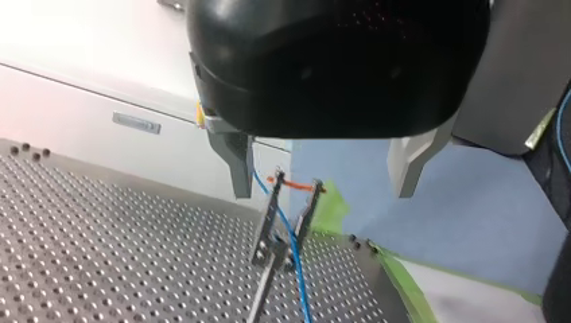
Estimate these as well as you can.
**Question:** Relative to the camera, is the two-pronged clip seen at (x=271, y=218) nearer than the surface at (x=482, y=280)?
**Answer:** yes

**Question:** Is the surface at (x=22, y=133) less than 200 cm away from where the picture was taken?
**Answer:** yes

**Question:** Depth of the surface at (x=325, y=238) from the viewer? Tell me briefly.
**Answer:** Somewhere near 65.3 cm.

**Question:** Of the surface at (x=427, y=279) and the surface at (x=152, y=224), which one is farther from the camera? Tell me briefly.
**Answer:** That's the surface at (x=427, y=279).

